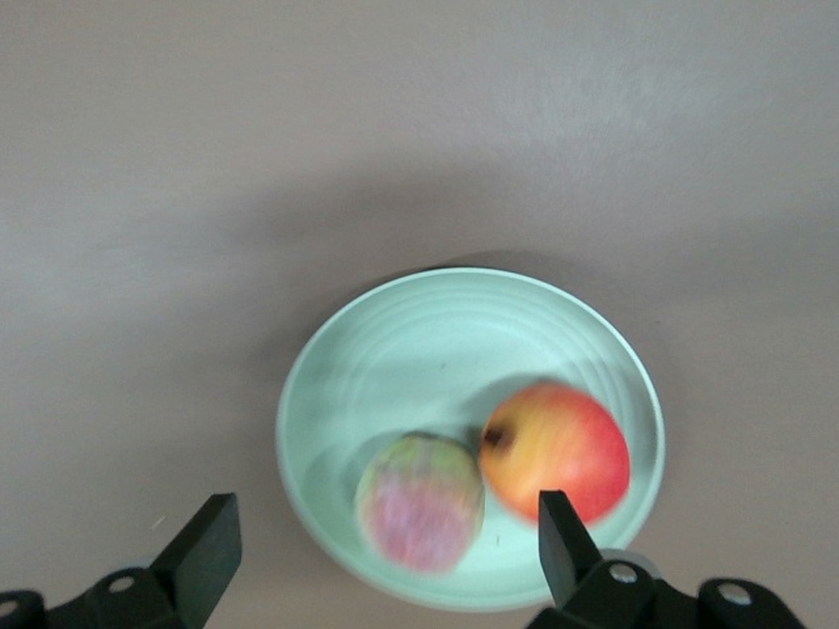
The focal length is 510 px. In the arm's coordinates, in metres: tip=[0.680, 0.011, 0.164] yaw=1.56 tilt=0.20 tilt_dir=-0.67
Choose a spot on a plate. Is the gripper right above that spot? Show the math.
Plate: at (421, 354)
Where the gripper would land: (432, 345)
Gap right in the picture ~ -0.007 m
Gap up in the picture ~ -0.005 m
Picture right, in the arm's axes = (cos(yaw), sin(yaw)) = (cos(1.56), sin(1.56)) = (0.011, 1.000)
Picture up, in the arm's axes = (-sin(yaw), cos(yaw)) = (-1.000, 0.011)
Move = gap right * picture right + gap up * picture up = -0.007 * (0.011, 1.000) + (-0.005) * (-1.000, 0.011) = (0.005, -0.007) m
New position = tip + move = (0.680, 0.011) + (0.005, -0.007) = (0.685, 0.004) m
Distance to move = sqrt(0.005**2 + (-0.007)**2) = 0.009 m
Lined up (within 0.02 m)? 0.009 < 0.02, so yes
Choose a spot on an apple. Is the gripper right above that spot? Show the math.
Apple: at (548, 438)
Where the gripper would land: (432, 345)
Gap right in the picture ~ 0.063 m
Gap up in the picture ~ -0.027 m
Picture right, in the arm's axes = (cos(yaw), sin(yaw)) = (cos(1.56), sin(1.56)) = (0.011, 1.000)
Picture up, in the arm's axes = (-sin(yaw), cos(yaw)) = (-1.000, 0.011)
Move = gap right * picture right + gap up * picture up = 0.063 * (0.011, 1.000) + (-0.027) * (-1.000, 0.011) = (0.028, 0.063) m
New position = tip + move = (0.680, 0.011) + (0.028, 0.063) = (0.708, 0.074) m
Distance to move = sqrt(0.028**2 + 0.063**2) = 0.069 m
Lined up (within 0.02 m)? 0.069 >= 0.02, so no
